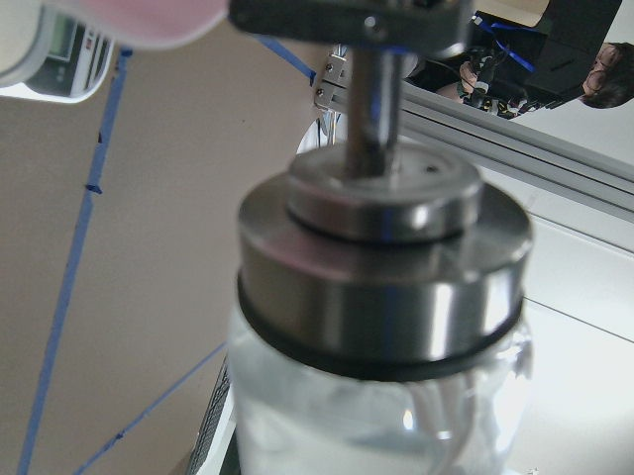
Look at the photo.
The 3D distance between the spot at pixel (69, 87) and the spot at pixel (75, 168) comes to 64 mm.
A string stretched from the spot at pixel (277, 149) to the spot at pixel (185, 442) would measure 481 mm.
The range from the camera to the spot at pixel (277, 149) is 563 mm.
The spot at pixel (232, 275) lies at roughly 592 mm from the camera.
